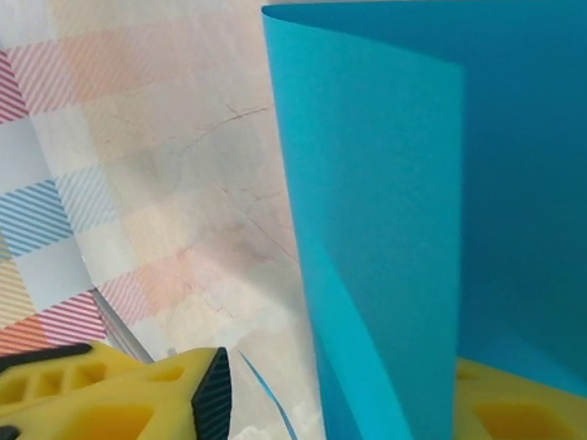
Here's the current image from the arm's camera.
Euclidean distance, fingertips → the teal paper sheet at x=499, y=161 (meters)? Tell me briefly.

Something like 0.051 m.

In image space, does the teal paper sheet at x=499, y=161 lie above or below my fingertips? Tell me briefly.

The teal paper sheet at x=499, y=161 appears above the fingertips in the picture.

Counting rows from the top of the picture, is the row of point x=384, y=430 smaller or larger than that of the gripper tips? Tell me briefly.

The row number is larger for point x=384, y=430.

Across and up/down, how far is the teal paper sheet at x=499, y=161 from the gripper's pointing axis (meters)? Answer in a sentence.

It's 0.032 m right and 0.039 m up in the gripper's frame.

